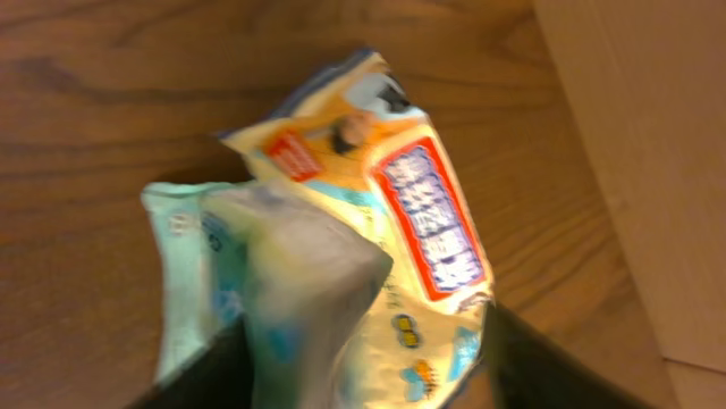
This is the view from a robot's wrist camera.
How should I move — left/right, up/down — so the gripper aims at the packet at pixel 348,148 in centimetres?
left by 0.6 cm and up by 1.8 cm
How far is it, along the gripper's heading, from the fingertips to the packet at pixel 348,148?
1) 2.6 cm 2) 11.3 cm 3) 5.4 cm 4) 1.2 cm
2
